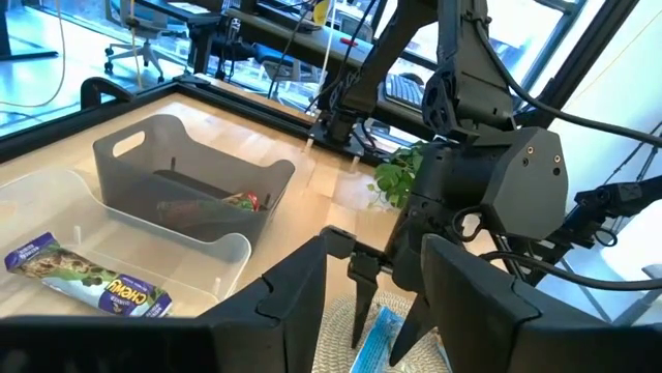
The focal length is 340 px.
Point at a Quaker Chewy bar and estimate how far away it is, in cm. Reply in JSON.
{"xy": [114, 291], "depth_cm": 27.7}
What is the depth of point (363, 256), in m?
0.308
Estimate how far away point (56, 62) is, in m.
2.510
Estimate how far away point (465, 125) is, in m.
0.287
